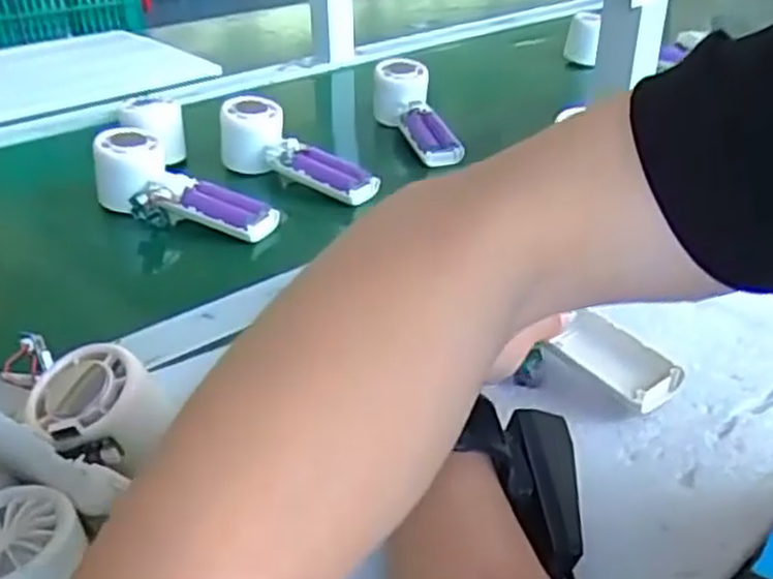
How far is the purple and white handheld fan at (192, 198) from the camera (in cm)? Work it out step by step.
Edge pixels: (93, 159), (280, 223)
Physical size ≈ 16.0 cm
Size in pixels = sqrt((280 - 93)^2 + (223 - 159)^2) = 198 px
Focal length ≈ 790 px
Distance = focal length * physical size / size in pixels = 790 * 16.0 / 198 = 63.8 cm
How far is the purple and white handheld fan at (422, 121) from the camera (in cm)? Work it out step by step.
Edge pixels: (385, 60), (436, 167)
Physical size ≈ 12.1 cm
Size in pixels = sqrt((436 - 385)^2 + (167 - 60)^2) = 119 px
Distance = focal length * physical size / size in pixels = 790 * 12.1 / 119 = 80.3 cm
